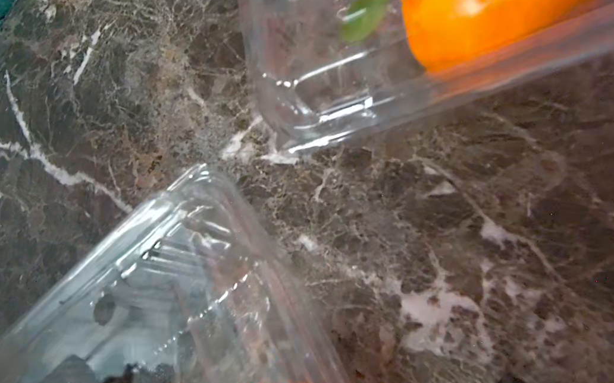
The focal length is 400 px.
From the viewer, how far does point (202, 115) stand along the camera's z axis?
0.216 m

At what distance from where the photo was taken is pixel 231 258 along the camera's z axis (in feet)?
0.622

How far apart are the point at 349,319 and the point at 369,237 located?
3.1cm

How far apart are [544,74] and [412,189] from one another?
2.51 inches

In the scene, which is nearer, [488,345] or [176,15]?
[488,345]

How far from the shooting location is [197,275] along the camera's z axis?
0.195 meters

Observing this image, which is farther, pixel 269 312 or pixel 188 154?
pixel 188 154

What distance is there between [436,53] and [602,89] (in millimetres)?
69

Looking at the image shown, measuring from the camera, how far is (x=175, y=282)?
20.0cm

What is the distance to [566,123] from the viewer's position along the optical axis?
0.144m

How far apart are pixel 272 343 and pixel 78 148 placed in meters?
0.176

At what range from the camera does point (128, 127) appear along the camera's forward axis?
0.239 metres

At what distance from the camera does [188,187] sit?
20.9 cm

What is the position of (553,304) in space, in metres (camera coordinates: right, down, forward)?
(0.082, 0.035, 0.135)

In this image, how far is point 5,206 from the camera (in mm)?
271

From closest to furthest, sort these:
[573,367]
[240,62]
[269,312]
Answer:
1. [573,367]
2. [269,312]
3. [240,62]

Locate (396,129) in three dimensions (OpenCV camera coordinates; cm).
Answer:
(3.8, -2.5, 16.9)

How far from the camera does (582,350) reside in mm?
130

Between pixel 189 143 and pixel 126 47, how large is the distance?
0.305ft

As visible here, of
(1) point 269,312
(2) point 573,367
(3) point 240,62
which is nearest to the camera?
(2) point 573,367

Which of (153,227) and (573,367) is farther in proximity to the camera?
(153,227)

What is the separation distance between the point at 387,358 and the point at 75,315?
171mm

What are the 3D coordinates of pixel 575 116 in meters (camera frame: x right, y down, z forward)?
(0.097, -0.026, 0.143)
